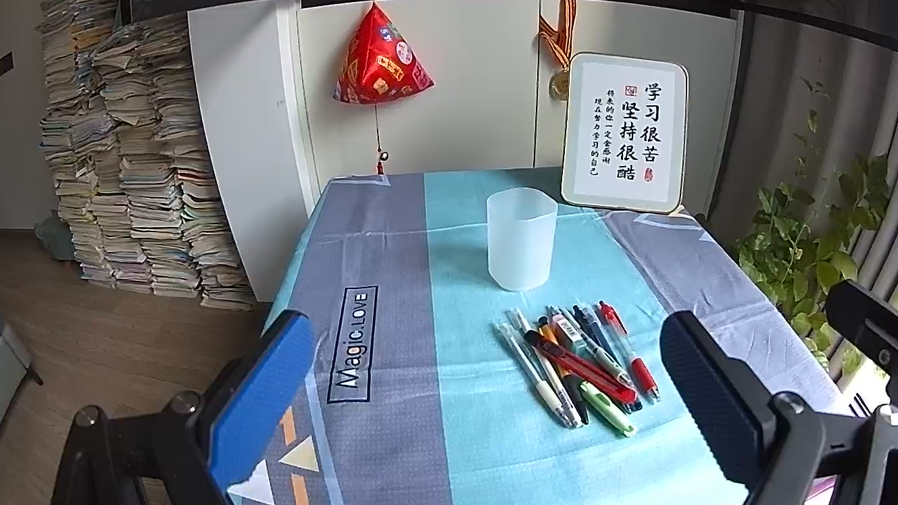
From the image, the width of the frosted plastic cup is estimated at 7.1 cm.
From where the picture was taken, the red ornament at (383, 70) is about 71.2 cm away.
Between the frosted plastic cup and the red pen at (642, 375), the greater distance from the camera belongs to the frosted plastic cup.
The longest measurement of the frosted plastic cup is around 11.7 cm.
